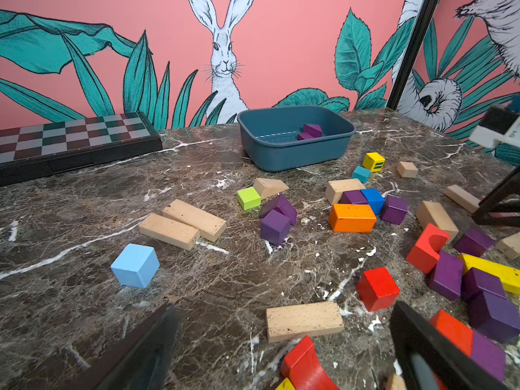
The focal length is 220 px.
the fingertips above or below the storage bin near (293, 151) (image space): below
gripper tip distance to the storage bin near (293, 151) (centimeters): 34
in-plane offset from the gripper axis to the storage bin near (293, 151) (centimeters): right by 2 and down by 4
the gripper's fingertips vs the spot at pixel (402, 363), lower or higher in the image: higher
